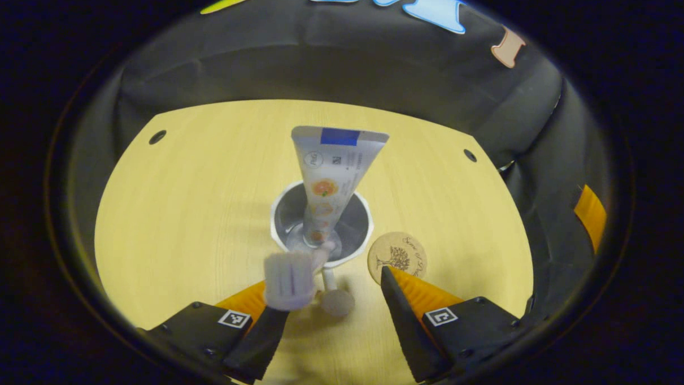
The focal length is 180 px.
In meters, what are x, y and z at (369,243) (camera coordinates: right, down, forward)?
(0.040, 0.083, 0.249)

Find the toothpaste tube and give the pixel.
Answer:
(334, 168)

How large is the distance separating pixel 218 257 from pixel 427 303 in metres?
0.247

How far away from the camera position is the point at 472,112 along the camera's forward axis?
0.465 metres

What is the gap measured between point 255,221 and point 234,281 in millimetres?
102

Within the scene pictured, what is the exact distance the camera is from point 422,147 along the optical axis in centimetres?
42.5

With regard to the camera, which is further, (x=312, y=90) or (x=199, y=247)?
(x=312, y=90)

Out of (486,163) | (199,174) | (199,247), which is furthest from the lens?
(486,163)

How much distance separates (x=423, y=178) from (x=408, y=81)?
1.097 ft

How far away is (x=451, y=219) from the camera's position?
0.309 meters

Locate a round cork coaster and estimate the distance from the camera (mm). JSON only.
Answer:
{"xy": [397, 255], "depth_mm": 242}

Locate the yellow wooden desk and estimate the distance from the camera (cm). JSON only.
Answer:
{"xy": [192, 202], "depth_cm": 22.2}

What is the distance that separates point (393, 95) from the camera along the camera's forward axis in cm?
45.4

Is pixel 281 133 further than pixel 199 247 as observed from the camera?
Yes

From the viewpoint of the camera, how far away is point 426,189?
338 mm

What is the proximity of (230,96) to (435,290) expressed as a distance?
2.147ft

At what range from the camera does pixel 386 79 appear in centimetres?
40.2

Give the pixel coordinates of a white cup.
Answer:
[282,213]

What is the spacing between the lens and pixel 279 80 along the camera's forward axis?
0.390 meters

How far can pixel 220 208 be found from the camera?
0.231 meters

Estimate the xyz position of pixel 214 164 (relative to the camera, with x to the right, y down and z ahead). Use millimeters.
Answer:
(-237, -60, 273)
